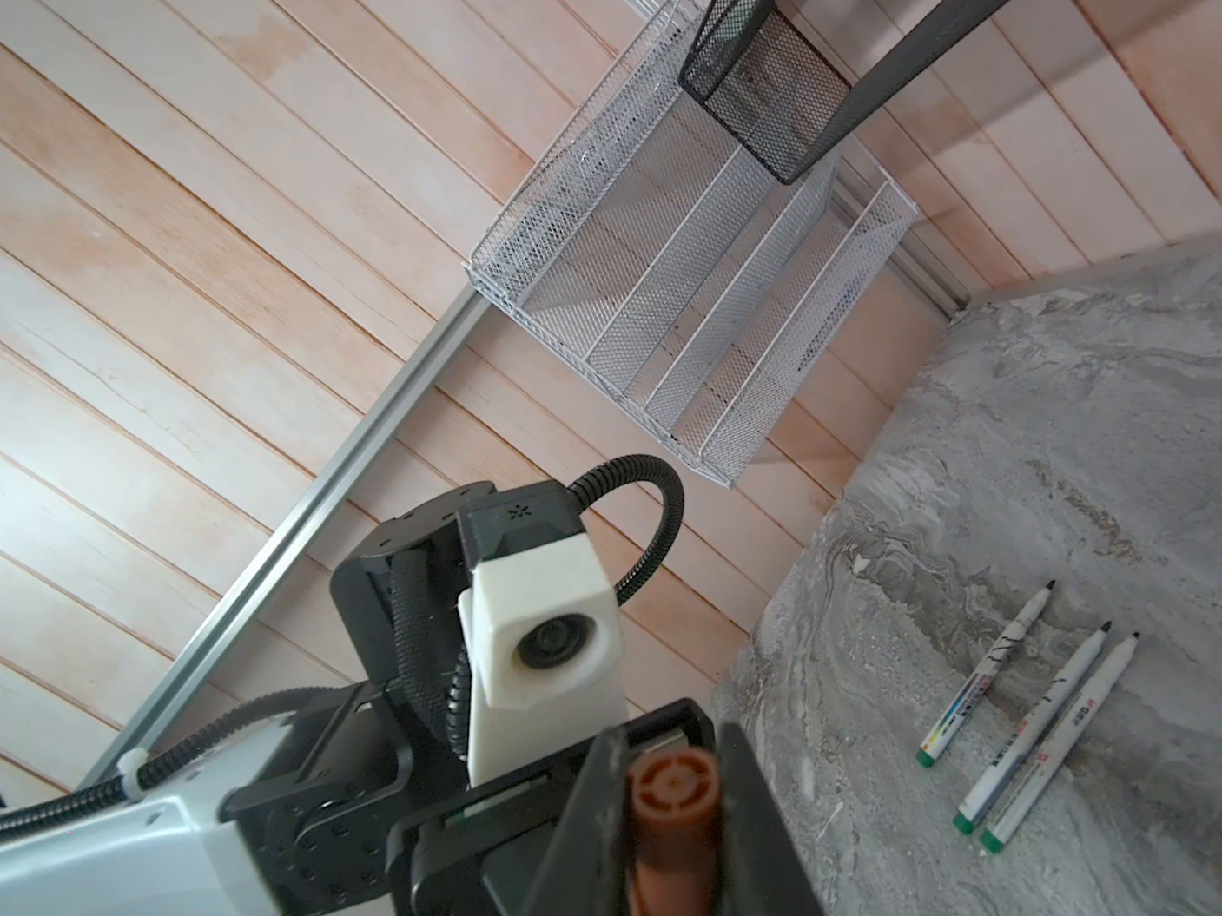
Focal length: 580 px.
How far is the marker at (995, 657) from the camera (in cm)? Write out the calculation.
Physical size ≈ 13.7 cm
Edges: (921, 763), (1050, 581)
Size in the image = √((1050 - 921)² + (763 - 581)²) = 223 px
Distance = focal length · physical size / size in the image = 580 · 13.7 / 223 = 35.6 cm
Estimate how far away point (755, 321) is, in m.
0.610
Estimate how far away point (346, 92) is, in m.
0.590
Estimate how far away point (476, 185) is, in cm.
62.0
